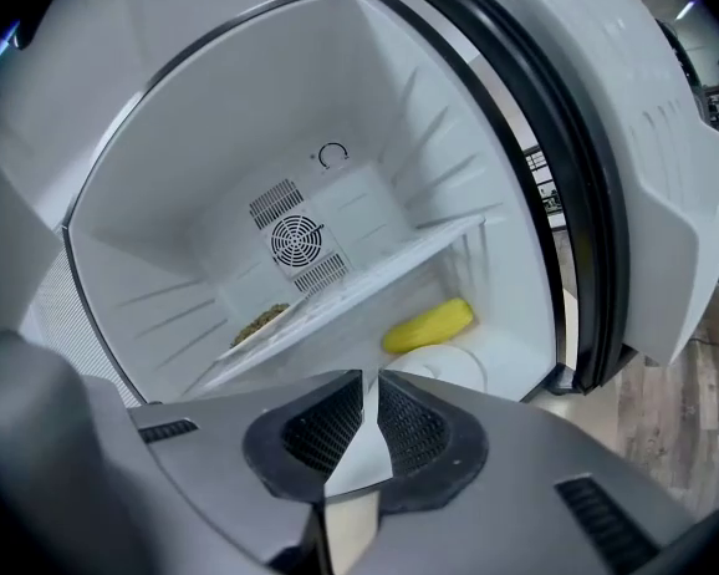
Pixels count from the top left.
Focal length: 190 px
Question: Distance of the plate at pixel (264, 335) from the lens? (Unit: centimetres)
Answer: 17.7 cm.

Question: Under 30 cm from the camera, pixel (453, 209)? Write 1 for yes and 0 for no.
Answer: 1

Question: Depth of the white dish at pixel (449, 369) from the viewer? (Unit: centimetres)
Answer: 22.1 cm.

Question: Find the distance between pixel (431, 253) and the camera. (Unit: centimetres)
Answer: 13.9 cm.

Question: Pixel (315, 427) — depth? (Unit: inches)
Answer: 2.7 in.

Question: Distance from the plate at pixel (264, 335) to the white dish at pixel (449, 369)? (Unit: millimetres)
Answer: 225 mm.

